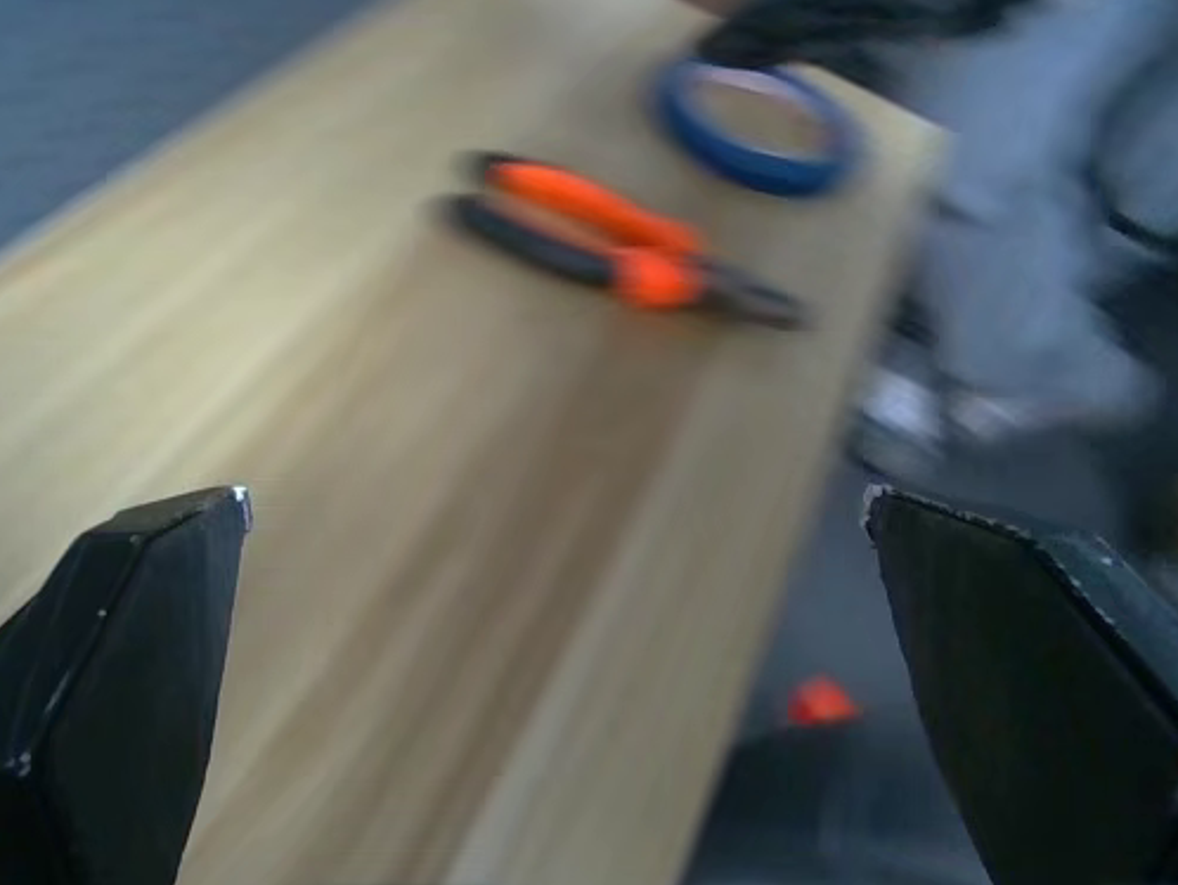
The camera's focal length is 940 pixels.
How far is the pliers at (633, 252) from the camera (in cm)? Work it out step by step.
Actual size ≈ 14.9 cm
Opposite edges: (481, 187), (803, 325)
Apparent size = √((803 - 481)² + (325 - 187)²) = 350 px
Distance = focal length · actual size / apparent size = 940 · 14.9 / 350 = 40.0 cm
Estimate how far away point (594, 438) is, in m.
0.33
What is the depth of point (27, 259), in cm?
32.5
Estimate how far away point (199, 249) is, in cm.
34.5
